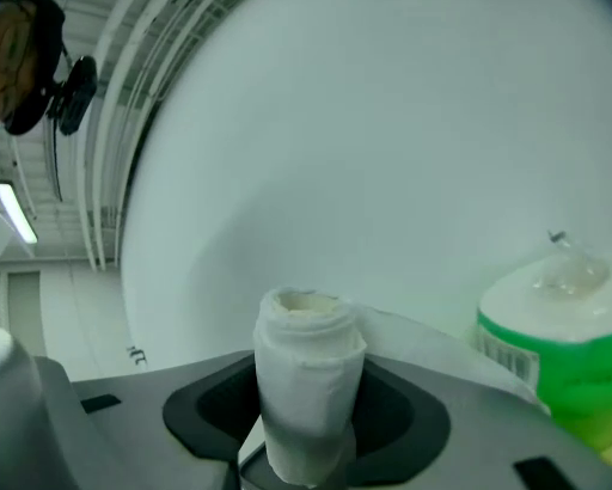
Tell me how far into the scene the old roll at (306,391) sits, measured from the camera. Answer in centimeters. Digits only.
5.6
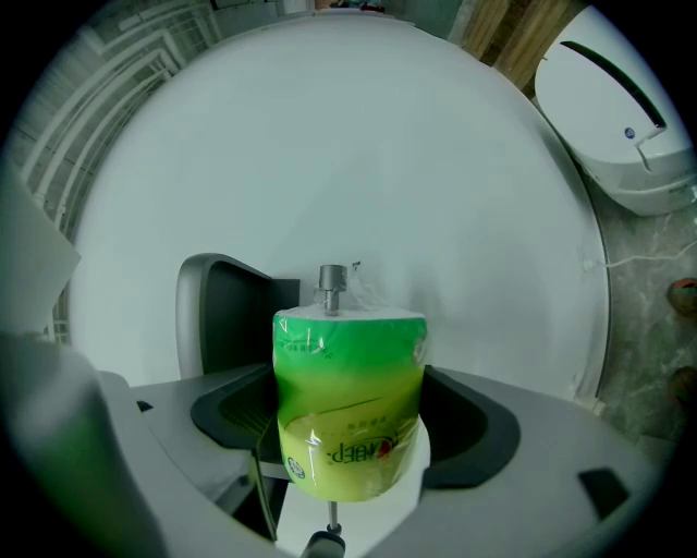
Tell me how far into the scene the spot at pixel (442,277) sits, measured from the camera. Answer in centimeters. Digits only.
16.8
